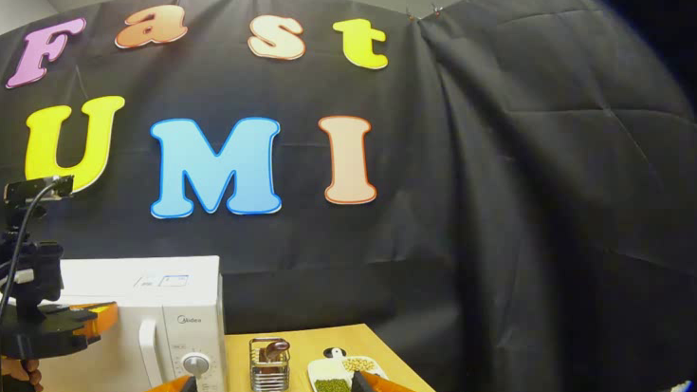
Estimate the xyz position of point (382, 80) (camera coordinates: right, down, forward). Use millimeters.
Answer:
(140, -462, 1006)

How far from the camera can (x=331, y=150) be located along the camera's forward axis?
2.918 ft

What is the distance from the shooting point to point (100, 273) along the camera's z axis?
42.0 cm

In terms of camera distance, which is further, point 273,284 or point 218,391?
point 273,284

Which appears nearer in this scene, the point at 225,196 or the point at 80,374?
the point at 80,374

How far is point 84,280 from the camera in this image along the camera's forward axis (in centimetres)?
36.9

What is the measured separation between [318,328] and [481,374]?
1.910 feet

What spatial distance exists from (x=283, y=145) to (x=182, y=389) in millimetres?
793

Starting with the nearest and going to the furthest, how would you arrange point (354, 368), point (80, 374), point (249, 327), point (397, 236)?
1. point (80, 374)
2. point (354, 368)
3. point (249, 327)
4. point (397, 236)

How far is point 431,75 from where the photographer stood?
1.075 metres

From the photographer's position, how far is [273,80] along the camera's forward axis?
0.854m

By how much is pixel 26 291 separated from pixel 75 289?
231 mm

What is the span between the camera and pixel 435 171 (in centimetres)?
99.8

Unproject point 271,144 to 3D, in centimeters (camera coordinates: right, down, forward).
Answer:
(-20.6, -16.7, 82.3)

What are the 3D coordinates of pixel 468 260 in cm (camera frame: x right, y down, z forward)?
(39.8, 21.2, 91.6)

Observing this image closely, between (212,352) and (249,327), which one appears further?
(249,327)

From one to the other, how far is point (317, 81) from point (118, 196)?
702mm

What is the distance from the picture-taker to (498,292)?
0.813 m

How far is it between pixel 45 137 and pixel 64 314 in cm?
73.9

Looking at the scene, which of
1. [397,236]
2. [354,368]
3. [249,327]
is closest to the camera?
[354,368]

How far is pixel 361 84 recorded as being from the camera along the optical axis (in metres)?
0.969

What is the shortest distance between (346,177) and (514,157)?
53.3 cm

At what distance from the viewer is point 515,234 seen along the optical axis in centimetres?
81.9
